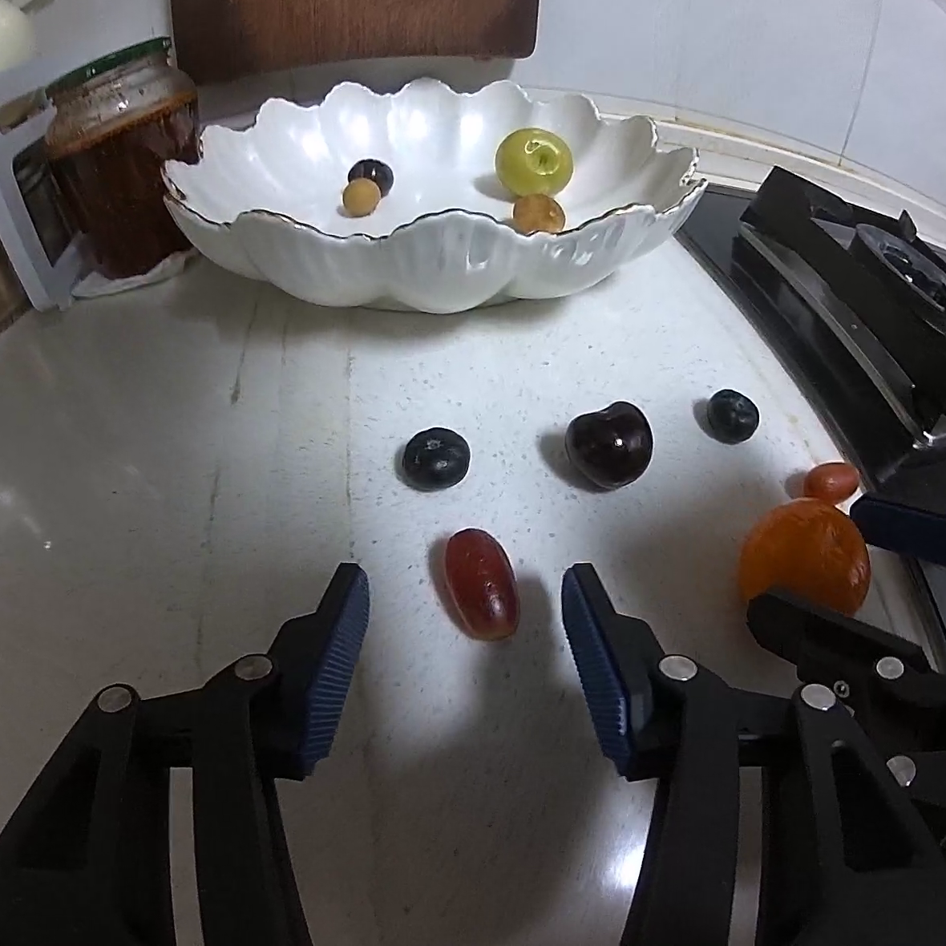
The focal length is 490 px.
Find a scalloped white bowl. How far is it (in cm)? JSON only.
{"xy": [438, 257], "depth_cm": 14.8}
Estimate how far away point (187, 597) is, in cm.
13.3
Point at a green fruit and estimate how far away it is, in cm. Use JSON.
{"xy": [535, 161], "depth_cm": 25.3}
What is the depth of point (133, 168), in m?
0.20
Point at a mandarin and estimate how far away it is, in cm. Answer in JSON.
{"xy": [803, 558], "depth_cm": 11.0}
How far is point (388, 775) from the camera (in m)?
0.10
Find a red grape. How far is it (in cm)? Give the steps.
Pixel: (480, 584)
Opposite edges: (468, 529), (489, 641)
Apparent size = √((489 − 468)² + (641 − 529)²) = 114 px
Actual size ≈ 3.2 cm
Depth = focal length × actual size ÷ apparent size = 490 × 3.2 ÷ 114 = 13.8 cm
